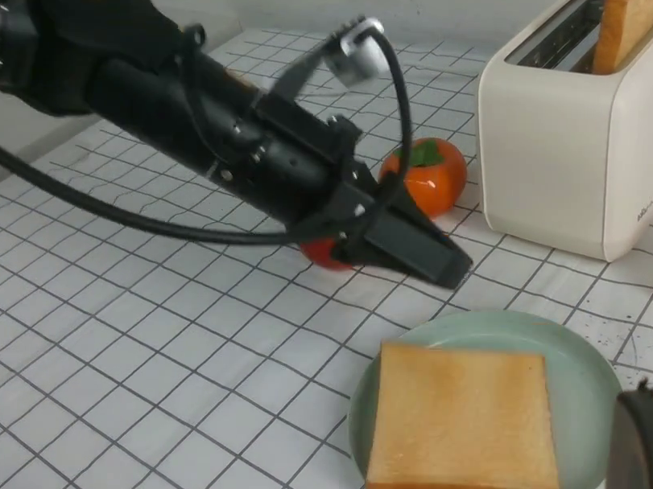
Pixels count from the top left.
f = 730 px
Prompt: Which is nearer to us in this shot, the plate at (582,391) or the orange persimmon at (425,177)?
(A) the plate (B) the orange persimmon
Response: A

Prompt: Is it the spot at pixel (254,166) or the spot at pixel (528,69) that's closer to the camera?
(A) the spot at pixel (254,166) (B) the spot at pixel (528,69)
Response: A

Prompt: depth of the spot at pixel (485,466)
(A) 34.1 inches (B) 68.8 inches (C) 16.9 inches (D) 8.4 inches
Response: C

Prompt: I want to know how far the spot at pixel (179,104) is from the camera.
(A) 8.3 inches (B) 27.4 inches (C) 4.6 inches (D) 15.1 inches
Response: D

